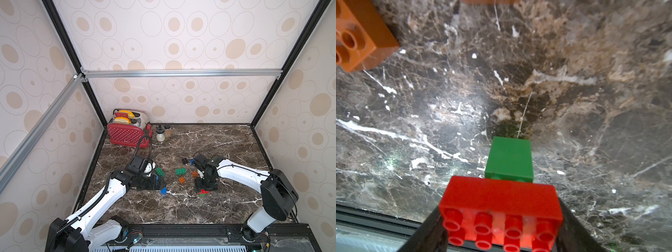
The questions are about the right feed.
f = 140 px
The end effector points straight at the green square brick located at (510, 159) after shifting 0 in right and 1 in up.
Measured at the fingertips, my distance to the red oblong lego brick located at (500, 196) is 1 in.
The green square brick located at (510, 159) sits 4 in from the camera.
